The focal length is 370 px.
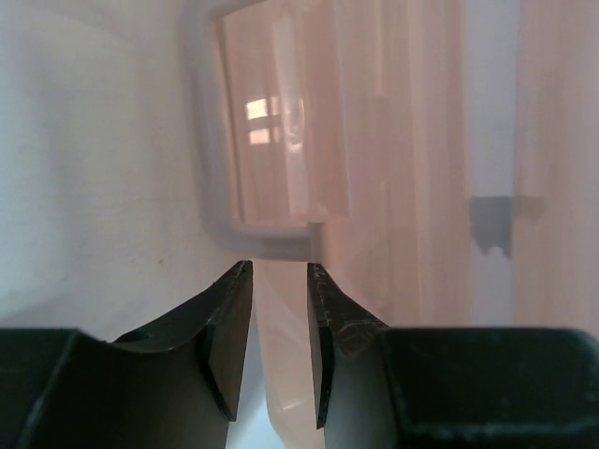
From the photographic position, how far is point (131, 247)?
0.215m

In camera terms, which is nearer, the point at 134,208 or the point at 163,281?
the point at 134,208

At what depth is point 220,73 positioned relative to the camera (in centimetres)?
27.7

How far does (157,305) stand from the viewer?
0.234m

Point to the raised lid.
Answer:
(281,140)

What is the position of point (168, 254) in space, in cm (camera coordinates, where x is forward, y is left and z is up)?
(24.3, 8.2, -1.8)

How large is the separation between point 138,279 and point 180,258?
3.9 cm

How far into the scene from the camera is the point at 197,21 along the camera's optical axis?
10.19 inches

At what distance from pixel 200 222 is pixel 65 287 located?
0.112 metres

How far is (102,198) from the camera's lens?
19.7 cm

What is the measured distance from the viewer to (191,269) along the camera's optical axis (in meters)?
0.266

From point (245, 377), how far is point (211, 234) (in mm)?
145

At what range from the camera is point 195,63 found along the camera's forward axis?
10.28 inches

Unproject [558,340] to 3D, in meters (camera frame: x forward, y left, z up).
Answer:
(0.034, -0.025, -0.010)

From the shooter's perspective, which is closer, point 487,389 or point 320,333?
point 487,389

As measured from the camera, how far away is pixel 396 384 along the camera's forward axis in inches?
1.30

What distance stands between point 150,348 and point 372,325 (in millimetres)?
47

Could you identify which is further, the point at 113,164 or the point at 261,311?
the point at 261,311
